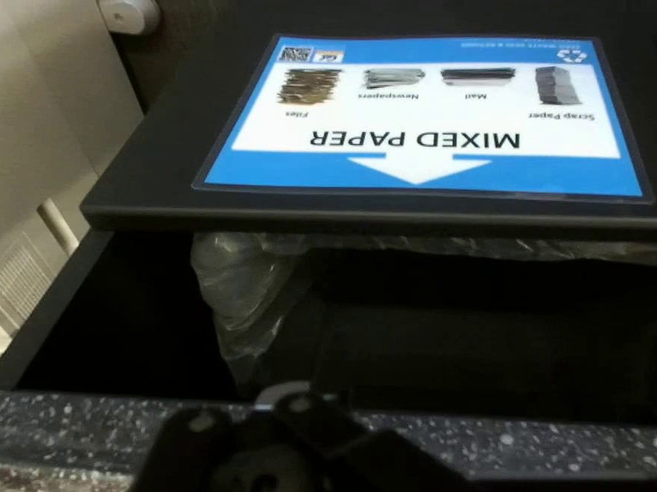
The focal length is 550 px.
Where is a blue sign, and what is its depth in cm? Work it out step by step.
Location: (473, 115)
Endpoints: (241, 109), (619, 120)
Apparent size = sqrt((619 - 241)^2 + (120 - 109)^2) = 378 px
True size ≈ 27.9 cm
Distance from the camera = focal length * true size / apparent size = 550 * 27.9 / 378 = 40.6 cm
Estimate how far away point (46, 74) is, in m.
0.784
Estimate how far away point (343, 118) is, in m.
0.408
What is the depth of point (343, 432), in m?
0.104
